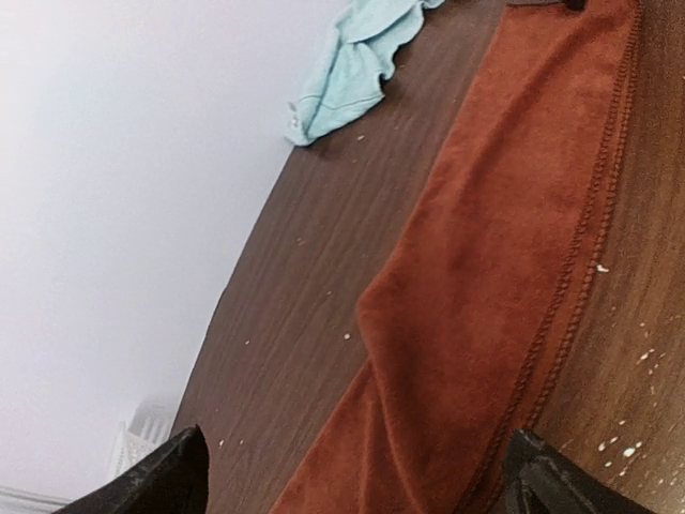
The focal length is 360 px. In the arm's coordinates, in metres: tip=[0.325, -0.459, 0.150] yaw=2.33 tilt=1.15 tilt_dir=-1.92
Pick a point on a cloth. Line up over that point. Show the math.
Cloth: at (472, 310)
Going straight down, the gripper lands at: (517, 446)
Offset right in the picture: about -0.015 m
Offset up in the picture: about 0.089 m
Picture right, in the arm's axes = (cos(yaw), sin(yaw)) = (cos(2.33), sin(2.33)) = (-0.688, 0.725)
Picture up, in the arm's axes = (-sin(yaw), cos(yaw)) = (-0.725, -0.688)
Move = offset right * picture right + offset up * picture up = -0.015 * (-0.688, 0.725) + 0.089 * (-0.725, -0.688) = (-0.054, -0.072) m
New position = tip + move = (0.325, -0.459) + (-0.054, -0.072) = (0.271, -0.531) m
Distance to move = sqrt((-0.054)^2 + (-0.072)^2) = 0.090 m
Already lined up (within 0.02 m)? 0.090 >= 0.02, so no
